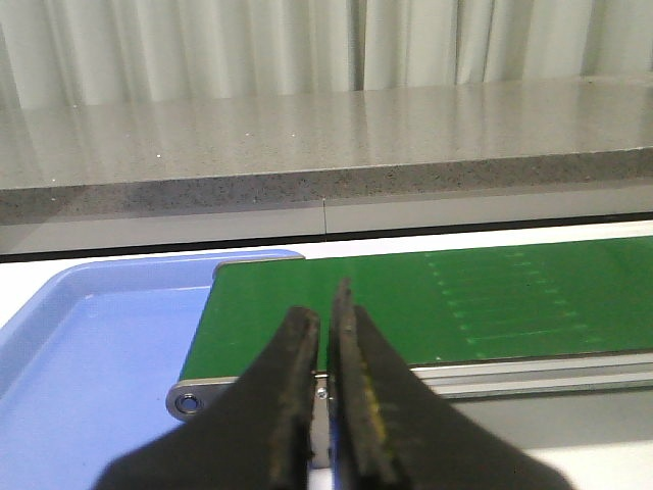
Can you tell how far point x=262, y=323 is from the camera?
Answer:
0.356 metres
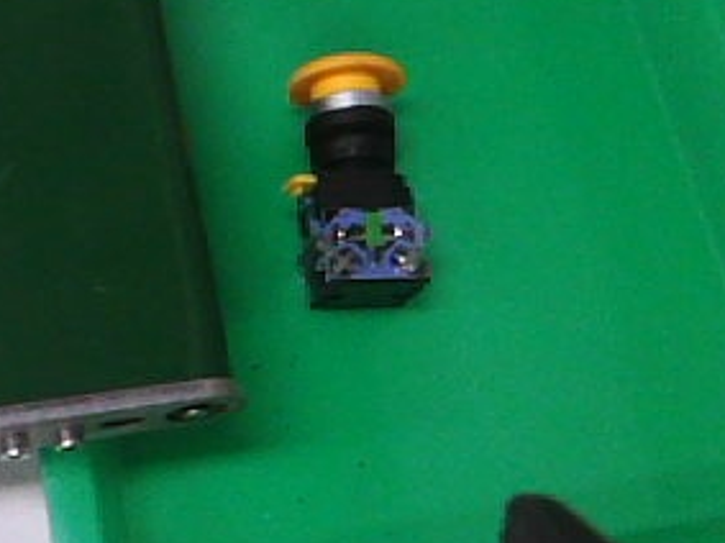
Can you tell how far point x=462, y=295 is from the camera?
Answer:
0.420 metres
